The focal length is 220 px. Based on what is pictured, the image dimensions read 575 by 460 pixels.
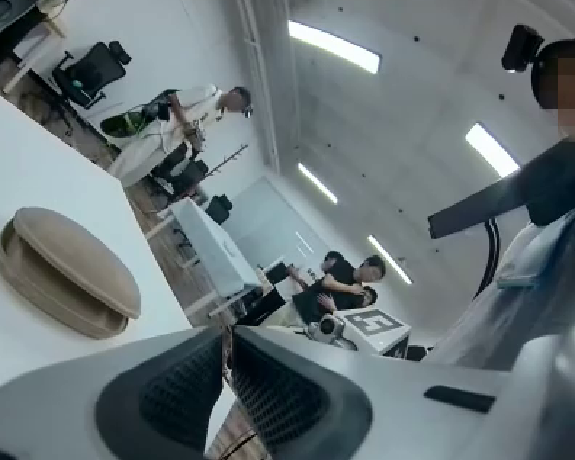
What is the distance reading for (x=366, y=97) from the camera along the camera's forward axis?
3072 millimetres

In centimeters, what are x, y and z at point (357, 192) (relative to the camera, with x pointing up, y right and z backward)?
(84.3, 162.4, -507.9)

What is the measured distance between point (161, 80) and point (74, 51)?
1298 millimetres

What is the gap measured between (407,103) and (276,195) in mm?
3539

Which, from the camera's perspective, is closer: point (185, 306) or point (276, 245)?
point (185, 306)

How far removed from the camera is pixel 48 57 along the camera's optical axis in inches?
42.08

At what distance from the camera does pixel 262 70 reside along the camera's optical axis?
2944 mm

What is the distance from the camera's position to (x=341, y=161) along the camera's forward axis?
15.613ft

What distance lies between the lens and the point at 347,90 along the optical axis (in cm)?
320.6

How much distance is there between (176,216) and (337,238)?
429.8 centimetres

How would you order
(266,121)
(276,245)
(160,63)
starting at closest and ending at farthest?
(160,63)
(266,121)
(276,245)

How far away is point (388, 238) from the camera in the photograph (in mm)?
5221

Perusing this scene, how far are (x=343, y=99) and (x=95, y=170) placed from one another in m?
3.949

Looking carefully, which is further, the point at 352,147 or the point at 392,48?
the point at 352,147

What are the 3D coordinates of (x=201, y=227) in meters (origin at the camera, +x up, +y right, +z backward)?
(0.019, -0.627, -1.518)

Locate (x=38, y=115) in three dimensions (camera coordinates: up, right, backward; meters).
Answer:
(1.099, -2.231, -1.034)

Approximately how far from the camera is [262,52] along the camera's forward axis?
8.808ft

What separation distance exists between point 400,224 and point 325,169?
7.154 ft

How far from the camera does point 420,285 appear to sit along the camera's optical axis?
5.227m

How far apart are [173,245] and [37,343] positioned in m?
3.013

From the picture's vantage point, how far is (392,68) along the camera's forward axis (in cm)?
237.7

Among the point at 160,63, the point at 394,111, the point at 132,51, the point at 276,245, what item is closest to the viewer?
the point at 132,51

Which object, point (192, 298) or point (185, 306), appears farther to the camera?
point (192, 298)
